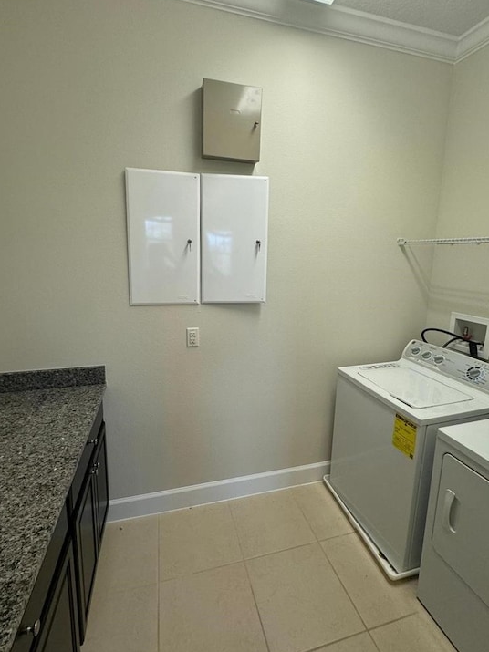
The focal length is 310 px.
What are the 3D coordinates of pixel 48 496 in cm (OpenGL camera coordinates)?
(-55, -48, -91)

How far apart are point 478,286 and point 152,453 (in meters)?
2.15

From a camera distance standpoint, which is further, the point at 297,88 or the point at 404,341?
the point at 404,341

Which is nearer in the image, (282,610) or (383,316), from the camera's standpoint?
(282,610)

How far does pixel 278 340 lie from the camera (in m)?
1.90

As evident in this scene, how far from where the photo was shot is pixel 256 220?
167 cm

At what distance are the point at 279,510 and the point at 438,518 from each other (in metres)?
0.93

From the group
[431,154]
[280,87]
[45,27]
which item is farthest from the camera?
[431,154]

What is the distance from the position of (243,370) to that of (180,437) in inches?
21.0

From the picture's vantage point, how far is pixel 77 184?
1430mm

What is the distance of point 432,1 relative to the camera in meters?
1.48

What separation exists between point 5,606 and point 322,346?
172 centimetres

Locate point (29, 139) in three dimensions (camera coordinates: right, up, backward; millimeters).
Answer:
(-970, 846, -1339)

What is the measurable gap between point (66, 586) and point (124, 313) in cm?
107

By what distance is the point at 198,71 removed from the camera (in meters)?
1.46

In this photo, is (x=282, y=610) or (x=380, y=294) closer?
(x=282, y=610)

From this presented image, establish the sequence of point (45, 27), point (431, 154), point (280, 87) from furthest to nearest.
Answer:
1. point (431, 154)
2. point (280, 87)
3. point (45, 27)

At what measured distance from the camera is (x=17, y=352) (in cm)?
152

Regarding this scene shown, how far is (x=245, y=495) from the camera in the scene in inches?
81.6

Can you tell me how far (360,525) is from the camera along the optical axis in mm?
1836

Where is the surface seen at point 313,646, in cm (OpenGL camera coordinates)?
(28, -128, -133)

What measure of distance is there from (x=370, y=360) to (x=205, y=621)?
1.62 m

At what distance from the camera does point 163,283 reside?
1.62 metres
